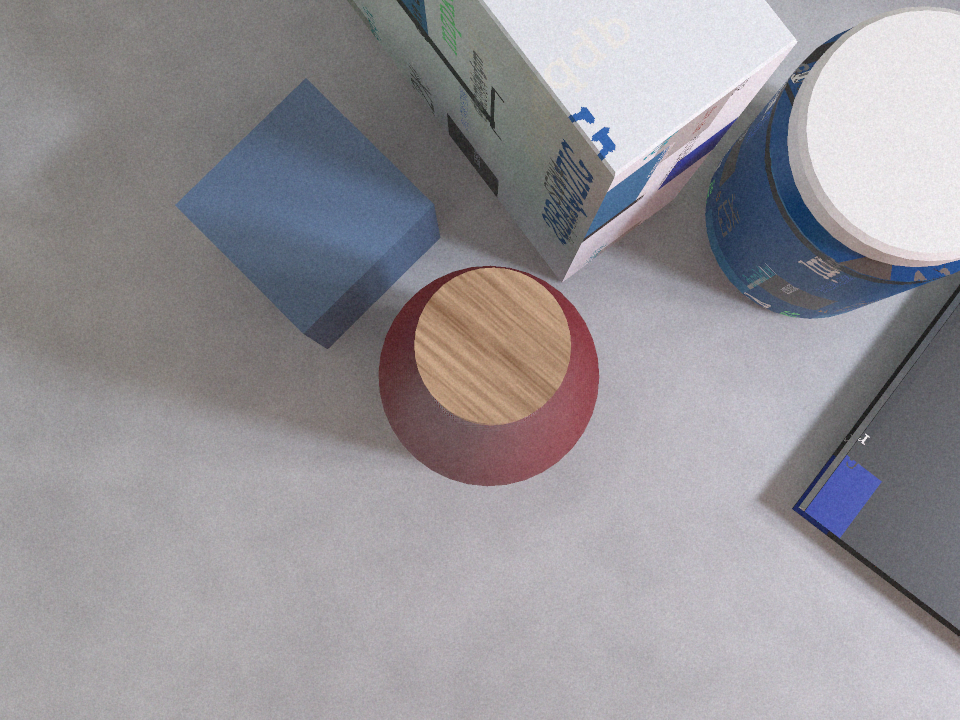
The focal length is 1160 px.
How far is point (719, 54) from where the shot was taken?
0.912ft

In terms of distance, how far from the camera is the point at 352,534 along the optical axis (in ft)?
1.469

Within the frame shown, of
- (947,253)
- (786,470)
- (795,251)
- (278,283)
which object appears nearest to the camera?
(947,253)

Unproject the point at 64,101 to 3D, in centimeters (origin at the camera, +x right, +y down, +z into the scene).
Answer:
(-16.5, -10.3, 46.0)

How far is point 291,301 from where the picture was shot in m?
0.392

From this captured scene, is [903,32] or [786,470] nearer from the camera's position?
[903,32]

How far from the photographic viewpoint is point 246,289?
455mm

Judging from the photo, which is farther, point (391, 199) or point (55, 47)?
point (55, 47)

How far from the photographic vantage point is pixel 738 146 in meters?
0.407

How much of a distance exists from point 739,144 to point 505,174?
83mm

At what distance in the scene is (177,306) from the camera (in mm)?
454

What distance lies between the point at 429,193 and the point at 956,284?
0.691 feet

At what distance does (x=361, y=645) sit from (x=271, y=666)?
0.035 metres

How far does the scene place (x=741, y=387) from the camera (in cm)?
45.2

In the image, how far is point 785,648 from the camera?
1.458ft

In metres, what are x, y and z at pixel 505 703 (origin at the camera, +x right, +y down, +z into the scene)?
(0.010, 0.132, 0.443)

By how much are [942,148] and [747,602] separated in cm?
19.5
